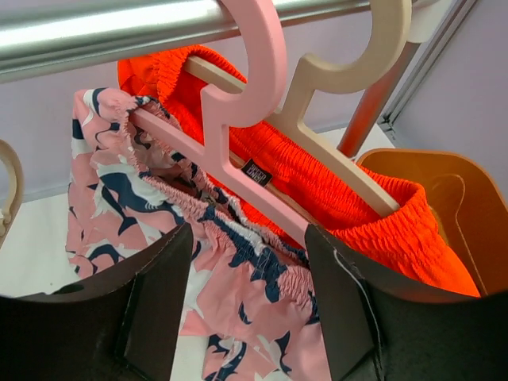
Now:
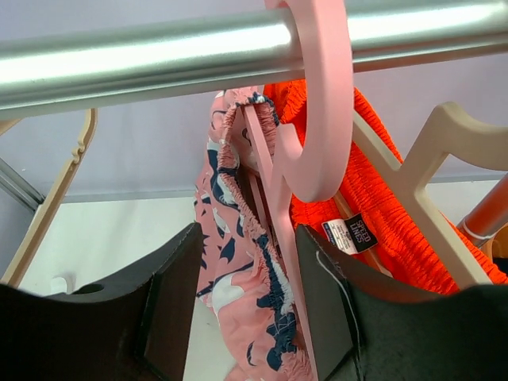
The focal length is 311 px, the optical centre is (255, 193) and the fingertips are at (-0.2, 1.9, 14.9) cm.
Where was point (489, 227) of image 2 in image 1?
[353, 149]
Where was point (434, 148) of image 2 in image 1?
[305, 87]
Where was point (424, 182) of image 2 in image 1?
[302, 115]
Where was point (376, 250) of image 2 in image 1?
[273, 182]
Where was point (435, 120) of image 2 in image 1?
[301, 67]
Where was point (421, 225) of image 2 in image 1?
[312, 150]
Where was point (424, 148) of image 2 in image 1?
[300, 91]
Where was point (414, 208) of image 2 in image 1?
[301, 138]
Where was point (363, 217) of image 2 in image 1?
[254, 160]
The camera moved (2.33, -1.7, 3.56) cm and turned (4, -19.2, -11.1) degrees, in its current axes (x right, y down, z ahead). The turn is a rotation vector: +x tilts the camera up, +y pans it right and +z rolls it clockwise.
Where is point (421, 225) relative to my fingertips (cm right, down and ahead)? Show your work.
In image 1: (312, 150)
Lens distortion: small
Corrected for the turn = (312, 150) rotated by (-4, 19.2, 11.1) degrees = (437, 192)
Shift in y = 192 - 225 = -33 px
Pixels from centre = 192 - 193 = -1 px
Depth = (focal length * move down - pixels from centre * move ahead) / shift = (311 * (-1.7) - (-1) * 3.56) / (-33) = (-528.7 - (-3.56)) / (-33) = -525.14 / (-33) = 15.9 cm
Right of the camera = (x - centre x) * depth / focal length = (421 - 255) * 15.9 / 311 = 8.5 cm
Down from the camera = (y - centre y) * depth / focal length = (225 - 193) * 15.9 / 311 = 1.6 cm
From the fingertips = (right, down, depth) - fingertips = (8.5, 1.6, 15.9) - (-0.2, 1.9, 14.9) = (8.7, -0.3, 1.0) cm
Would closing now pinch that exact spot? no
